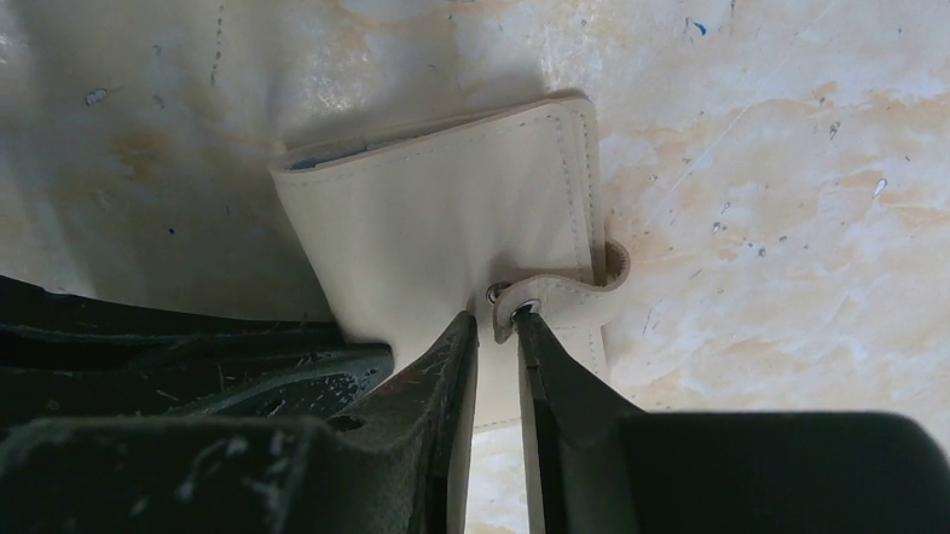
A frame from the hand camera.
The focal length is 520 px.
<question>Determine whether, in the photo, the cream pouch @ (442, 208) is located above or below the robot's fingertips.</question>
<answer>above</answer>
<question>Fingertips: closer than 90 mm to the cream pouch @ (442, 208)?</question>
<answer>yep</answer>
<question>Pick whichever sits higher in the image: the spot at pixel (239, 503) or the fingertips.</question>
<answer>the fingertips</answer>
